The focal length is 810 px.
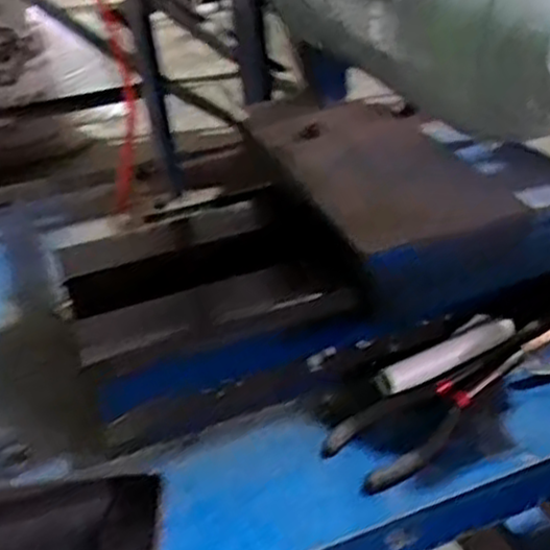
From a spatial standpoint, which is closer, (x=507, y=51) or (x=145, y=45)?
(x=507, y=51)

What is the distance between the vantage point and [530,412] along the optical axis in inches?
22.04

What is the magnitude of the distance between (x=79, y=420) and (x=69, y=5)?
61.23 inches

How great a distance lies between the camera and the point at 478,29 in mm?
407

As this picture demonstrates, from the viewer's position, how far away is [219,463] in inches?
21.23

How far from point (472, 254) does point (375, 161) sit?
0.389 feet

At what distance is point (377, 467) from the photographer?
0.528 metres

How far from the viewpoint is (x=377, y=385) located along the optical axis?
22.94 inches

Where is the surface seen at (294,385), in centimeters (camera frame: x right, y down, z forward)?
(1.5, 8.1, 59.1)

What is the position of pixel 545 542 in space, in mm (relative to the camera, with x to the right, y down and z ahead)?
(336, 332, 994)

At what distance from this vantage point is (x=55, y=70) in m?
2.383

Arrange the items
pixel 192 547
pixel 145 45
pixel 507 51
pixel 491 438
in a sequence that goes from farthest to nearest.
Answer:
pixel 145 45, pixel 491 438, pixel 192 547, pixel 507 51

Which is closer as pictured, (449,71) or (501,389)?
(449,71)

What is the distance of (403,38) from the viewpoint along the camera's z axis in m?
0.463

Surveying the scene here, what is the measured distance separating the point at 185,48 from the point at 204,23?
0.152 metres

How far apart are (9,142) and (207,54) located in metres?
0.958

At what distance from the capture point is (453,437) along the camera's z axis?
54.8 centimetres

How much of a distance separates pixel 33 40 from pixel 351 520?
6.965ft

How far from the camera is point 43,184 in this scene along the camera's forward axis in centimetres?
196.8

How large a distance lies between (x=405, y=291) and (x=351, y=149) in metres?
0.151

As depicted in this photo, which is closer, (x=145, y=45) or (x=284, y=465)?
(x=284, y=465)

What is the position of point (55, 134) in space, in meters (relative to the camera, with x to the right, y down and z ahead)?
(-0.702, -0.454, 2.634)

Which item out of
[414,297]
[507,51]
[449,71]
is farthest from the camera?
[414,297]
